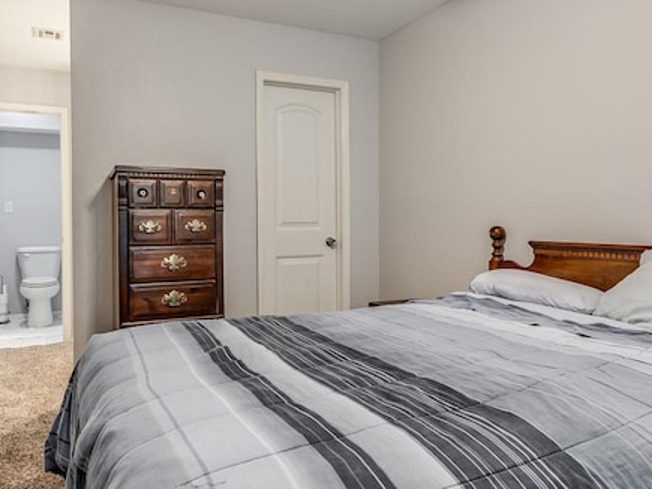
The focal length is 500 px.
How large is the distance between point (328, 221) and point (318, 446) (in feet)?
10.3

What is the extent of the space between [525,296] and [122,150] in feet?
8.19

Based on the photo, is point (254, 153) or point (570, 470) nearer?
point (570, 470)

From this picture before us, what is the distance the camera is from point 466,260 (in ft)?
10.6

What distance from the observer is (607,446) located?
35.7 inches

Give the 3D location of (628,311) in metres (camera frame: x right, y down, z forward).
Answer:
(1.07, 0.23, 1.84)

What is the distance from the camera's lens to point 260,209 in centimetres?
357

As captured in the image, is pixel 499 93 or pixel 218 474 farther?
pixel 499 93

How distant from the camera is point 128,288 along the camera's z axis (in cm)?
268

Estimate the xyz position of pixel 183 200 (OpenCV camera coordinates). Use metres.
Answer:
(-0.82, -0.26, 2.83)

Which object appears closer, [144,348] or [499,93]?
[144,348]

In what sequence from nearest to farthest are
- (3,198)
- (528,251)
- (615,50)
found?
(615,50)
(528,251)
(3,198)

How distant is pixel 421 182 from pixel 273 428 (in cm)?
290

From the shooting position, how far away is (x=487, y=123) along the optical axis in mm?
3039

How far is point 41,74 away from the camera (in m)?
4.34

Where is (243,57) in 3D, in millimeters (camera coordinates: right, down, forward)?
(-589, -1328, 3484)

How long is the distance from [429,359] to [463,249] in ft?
6.46

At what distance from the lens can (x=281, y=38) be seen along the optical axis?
3.61m

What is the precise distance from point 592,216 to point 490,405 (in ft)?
5.84

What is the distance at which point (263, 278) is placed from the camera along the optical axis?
11.8ft

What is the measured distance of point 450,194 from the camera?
131 inches

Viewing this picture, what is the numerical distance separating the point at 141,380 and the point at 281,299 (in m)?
2.54

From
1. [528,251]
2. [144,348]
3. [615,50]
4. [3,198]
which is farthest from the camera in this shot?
[3,198]
